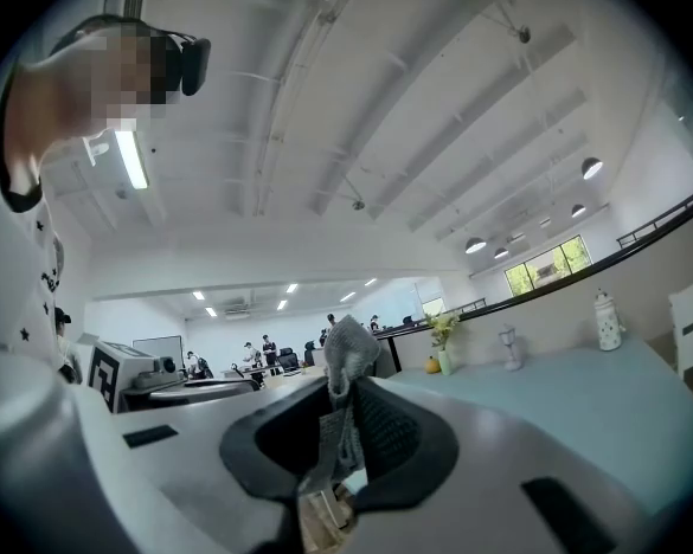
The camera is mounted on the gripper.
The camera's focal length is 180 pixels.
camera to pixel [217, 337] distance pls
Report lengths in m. 4.307 metres
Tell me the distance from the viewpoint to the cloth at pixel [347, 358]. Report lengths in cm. 9.6 centimetres
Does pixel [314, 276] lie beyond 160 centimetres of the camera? yes
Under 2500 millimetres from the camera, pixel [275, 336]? no
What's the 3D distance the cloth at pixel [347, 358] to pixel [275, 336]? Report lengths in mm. 5544 millimetres
